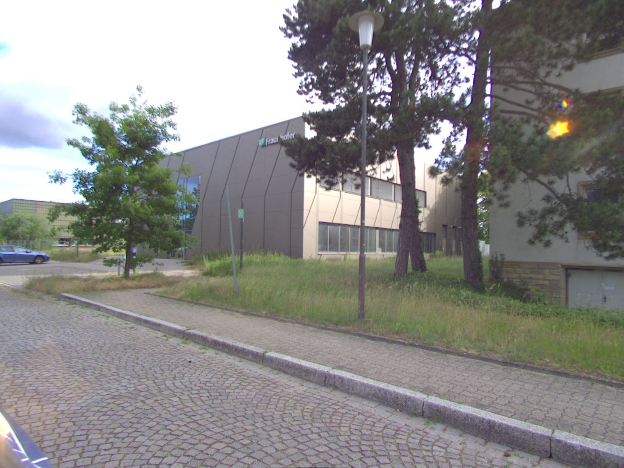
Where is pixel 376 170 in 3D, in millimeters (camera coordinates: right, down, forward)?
(1807, -1734, 10848)

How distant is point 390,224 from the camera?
33905mm

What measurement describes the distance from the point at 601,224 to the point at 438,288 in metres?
4.28

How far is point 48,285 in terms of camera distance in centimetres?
1290

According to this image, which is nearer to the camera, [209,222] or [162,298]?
[162,298]

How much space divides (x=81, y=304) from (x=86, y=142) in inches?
293

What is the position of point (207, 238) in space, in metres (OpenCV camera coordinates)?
(-8.91, 0.34, 33.28)

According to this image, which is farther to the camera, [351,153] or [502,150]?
[351,153]

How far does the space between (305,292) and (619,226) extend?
7.60 metres

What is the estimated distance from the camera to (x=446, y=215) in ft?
140

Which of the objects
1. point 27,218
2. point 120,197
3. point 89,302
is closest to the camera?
point 89,302

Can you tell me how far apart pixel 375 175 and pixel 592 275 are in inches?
420

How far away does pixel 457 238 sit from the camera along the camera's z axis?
44934mm

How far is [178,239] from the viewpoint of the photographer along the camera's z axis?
15433mm

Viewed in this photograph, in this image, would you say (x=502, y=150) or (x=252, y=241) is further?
(x=252, y=241)

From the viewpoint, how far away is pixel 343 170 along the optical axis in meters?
11.9

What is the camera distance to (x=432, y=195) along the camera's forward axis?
40.5 meters

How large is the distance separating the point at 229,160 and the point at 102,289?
20.4 m

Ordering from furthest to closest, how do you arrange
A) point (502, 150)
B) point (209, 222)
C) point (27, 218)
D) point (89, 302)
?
point (27, 218)
point (209, 222)
point (89, 302)
point (502, 150)

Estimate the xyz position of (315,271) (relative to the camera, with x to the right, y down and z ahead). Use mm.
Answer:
(206, 1902, 20382)

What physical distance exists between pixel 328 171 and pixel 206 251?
70.7ft

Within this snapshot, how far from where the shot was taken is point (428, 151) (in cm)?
1168

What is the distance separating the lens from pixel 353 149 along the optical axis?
1070 cm
